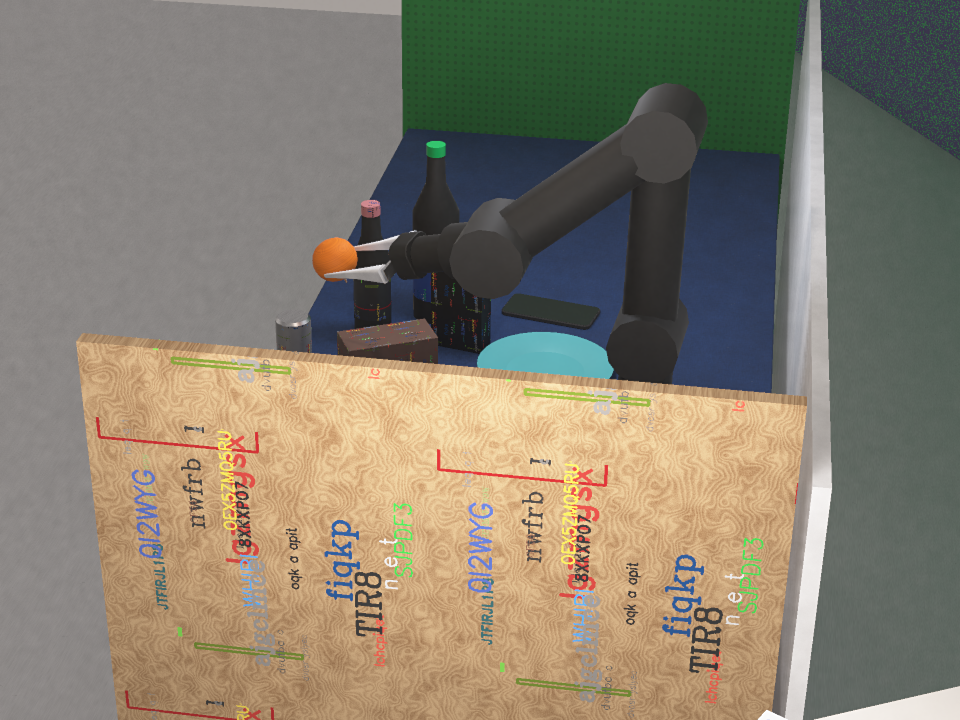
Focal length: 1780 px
### Is the point at (671, 404) nearer to the camera than the bottle located at (370, 293), or the other way round?
point at (671, 404)

### What is the depth value of the phone located at (551, 311) in m? Digits only.
2.95

### How far back from the lens is the point at (431, 296) in m? Digits only.
2.82

### Where along the depth axis is the plate located at (547, 355), counting from the camera in m? Digits only.
2.83

